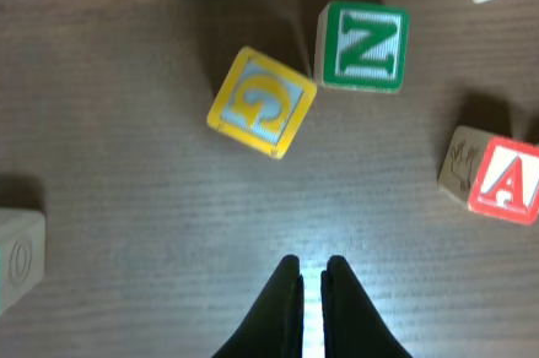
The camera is 170 millimetres above the table.
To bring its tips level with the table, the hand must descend 82 millimetres.
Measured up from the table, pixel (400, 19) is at 30 millimetres.
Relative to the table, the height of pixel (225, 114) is 31 millimetres.
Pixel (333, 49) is 30 millimetres above the table.
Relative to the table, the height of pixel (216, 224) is 0 millimetres.
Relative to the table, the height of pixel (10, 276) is 22 millimetres.
